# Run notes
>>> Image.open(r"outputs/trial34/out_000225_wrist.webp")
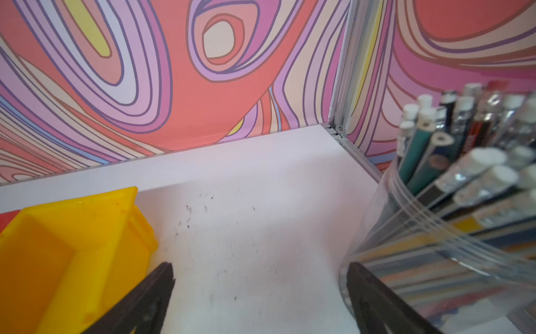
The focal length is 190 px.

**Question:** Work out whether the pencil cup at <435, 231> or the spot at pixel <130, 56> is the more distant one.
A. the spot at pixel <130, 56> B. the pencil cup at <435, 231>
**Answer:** A

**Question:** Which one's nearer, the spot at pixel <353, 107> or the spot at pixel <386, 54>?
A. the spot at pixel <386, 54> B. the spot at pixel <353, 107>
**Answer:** A

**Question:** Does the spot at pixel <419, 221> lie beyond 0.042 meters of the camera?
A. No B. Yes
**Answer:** B

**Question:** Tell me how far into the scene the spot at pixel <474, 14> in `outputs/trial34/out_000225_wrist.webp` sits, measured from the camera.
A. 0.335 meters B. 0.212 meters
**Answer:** B

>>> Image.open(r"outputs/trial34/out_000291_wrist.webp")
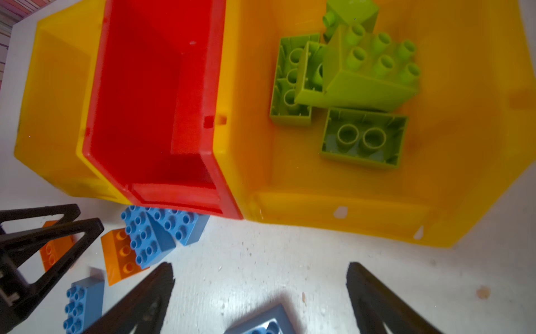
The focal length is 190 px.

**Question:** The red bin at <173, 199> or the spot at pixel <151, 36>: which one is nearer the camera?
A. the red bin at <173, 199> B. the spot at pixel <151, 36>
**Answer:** A

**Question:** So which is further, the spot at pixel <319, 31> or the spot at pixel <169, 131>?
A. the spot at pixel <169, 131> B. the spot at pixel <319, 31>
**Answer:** A

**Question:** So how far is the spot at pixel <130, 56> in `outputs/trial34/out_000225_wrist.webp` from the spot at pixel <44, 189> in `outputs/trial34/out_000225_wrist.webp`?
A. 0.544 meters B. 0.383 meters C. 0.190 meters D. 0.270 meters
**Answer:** D

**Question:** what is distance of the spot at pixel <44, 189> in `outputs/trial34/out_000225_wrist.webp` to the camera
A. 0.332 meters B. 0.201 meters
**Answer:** A

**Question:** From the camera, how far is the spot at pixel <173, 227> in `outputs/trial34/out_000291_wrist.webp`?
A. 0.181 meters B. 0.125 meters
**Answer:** A

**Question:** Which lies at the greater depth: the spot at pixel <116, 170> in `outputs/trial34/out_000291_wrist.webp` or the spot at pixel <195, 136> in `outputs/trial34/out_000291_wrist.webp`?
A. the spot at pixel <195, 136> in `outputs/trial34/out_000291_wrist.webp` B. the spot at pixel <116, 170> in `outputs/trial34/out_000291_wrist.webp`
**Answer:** A

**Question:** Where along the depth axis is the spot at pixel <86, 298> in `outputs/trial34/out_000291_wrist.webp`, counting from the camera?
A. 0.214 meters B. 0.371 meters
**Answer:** A

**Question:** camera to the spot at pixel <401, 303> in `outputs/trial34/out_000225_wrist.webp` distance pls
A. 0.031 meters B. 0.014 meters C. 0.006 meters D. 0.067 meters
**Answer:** D

